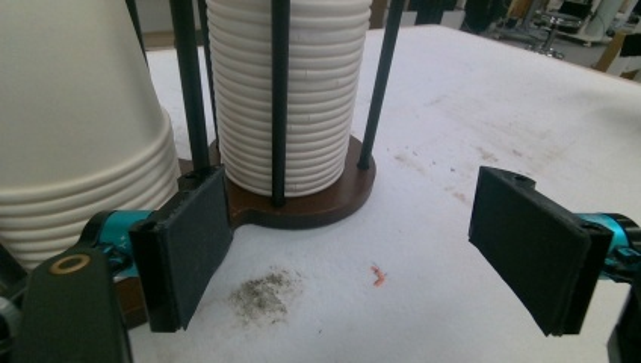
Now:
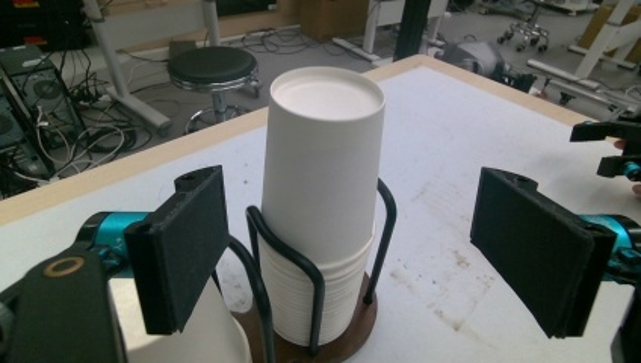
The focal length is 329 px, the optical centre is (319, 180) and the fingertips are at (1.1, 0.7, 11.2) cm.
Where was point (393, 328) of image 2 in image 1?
[396, 204]
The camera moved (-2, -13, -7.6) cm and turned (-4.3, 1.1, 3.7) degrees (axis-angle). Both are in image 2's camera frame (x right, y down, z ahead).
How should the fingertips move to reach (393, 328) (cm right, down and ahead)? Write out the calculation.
Same point in image 1: (396, 204)
Lens distortion: small
Corrected for the turn = (396, 204) rotated by (4.3, -1.1, -3.7) degrees = (390, 174)
Parallax in y = 174 - 328 = -154 px
Pixels from centre = 174 - 180 = -6 px
Depth = (focal length * move down - pixels from centre * move ahead) / parallax = (329 * (-13) - (-6) * (-7.6)) / (-154) = (-4277 - 45.6) / (-154) = -4322.6 / (-154) = 28.1 cm
Right of the camera ≈ 6.4 cm
Down from the camera ≈ 12.8 cm
From the fingertips = (right, down, depth) - fingertips = (6.4, 12.8, 28.1) - (1.1, 0.7, 11.2) = (5.3, 12.1, 16.9) cm
Would the fingertips close on that exact spot? no
